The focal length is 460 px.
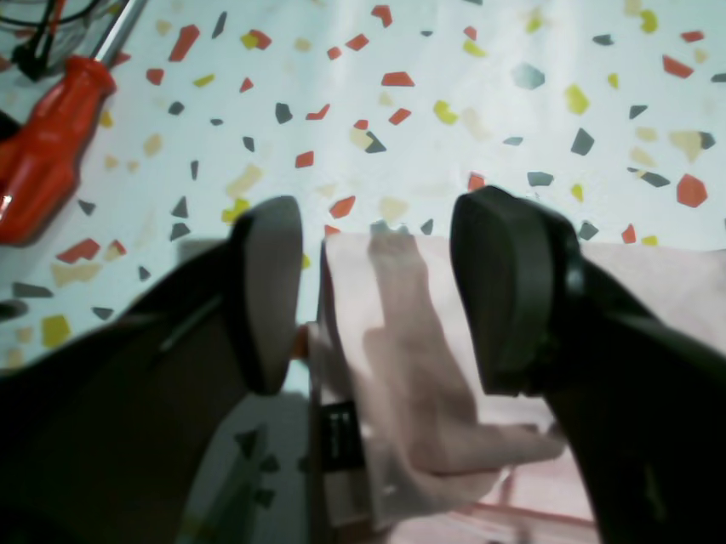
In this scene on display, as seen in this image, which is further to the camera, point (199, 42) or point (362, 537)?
point (199, 42)

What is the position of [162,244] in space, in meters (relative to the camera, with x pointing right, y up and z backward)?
(-0.083, 0.012, -0.199)

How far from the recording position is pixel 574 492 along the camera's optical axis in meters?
0.146

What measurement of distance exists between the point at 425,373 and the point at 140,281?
0.401ft

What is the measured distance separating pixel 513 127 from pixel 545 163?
21 millimetres

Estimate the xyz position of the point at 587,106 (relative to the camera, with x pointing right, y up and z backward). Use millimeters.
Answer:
(98, 72, -193)

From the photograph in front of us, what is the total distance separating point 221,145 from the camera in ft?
0.684

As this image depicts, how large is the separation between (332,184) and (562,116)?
0.104 meters

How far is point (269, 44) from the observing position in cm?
21.9

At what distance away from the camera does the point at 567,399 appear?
0.082 metres

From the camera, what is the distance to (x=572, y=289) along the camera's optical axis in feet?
0.243

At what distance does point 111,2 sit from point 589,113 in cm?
23.5

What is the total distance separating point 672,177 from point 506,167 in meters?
0.068

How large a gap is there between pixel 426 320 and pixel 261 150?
0.105 metres

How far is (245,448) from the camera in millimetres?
176

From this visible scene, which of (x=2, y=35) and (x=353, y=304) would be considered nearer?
(x=353, y=304)

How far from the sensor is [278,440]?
17.5 centimetres

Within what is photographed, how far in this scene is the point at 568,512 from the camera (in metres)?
0.145

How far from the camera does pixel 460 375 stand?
0.521 ft

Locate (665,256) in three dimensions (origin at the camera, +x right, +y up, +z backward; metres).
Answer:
(0.120, 0.006, -0.174)

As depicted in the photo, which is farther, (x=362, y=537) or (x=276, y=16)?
(x=276, y=16)
